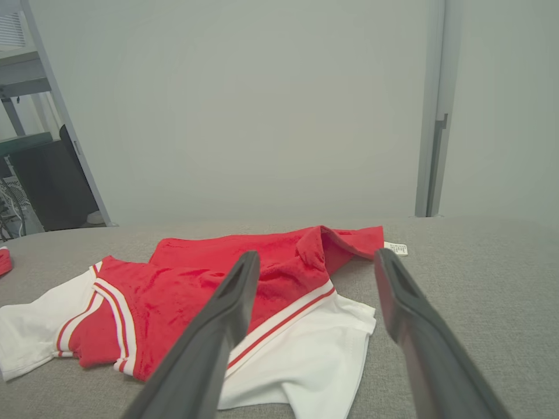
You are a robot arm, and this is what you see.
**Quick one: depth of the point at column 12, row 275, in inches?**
17 inches

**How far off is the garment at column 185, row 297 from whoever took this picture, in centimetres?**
30 centimetres

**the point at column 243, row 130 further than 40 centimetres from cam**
yep

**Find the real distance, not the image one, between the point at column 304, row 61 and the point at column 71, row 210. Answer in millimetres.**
1633 millimetres

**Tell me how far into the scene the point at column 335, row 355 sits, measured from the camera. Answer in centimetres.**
22 centimetres

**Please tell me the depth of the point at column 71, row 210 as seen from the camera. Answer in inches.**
68 inches

